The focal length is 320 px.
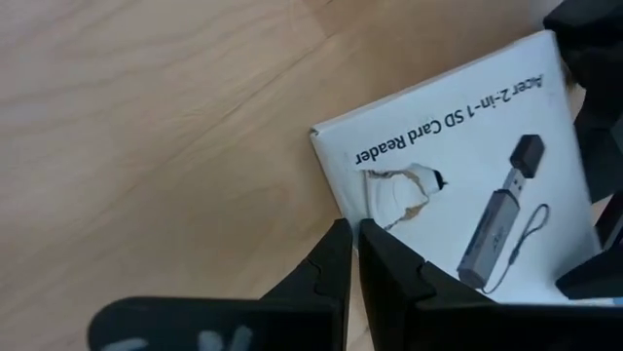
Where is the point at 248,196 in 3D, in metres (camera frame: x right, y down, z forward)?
(-0.020, 0.005, 0.096)

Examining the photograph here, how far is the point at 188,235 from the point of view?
0.09 m

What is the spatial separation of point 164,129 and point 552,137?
13.2 centimetres

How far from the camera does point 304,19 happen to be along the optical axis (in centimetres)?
10.0

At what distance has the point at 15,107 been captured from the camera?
0.07 metres

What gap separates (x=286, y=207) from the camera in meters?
0.10

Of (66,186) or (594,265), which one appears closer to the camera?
(66,186)

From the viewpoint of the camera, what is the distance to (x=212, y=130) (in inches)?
3.56

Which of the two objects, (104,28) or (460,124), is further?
(460,124)

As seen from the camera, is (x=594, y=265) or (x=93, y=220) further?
(x=594, y=265)

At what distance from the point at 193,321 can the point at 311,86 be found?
0.08m

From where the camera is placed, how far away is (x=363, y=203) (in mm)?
100

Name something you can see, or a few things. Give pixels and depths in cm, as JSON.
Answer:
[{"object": "box", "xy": [467, 167], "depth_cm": 10.7}]

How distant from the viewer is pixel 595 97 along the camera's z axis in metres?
0.13

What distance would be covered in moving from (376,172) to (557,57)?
0.08 m

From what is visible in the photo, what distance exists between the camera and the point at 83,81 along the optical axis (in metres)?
0.08

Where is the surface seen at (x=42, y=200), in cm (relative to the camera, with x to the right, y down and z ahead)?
(-6.6, 0.5, 7.5)

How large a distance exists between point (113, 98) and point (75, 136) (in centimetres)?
1.3
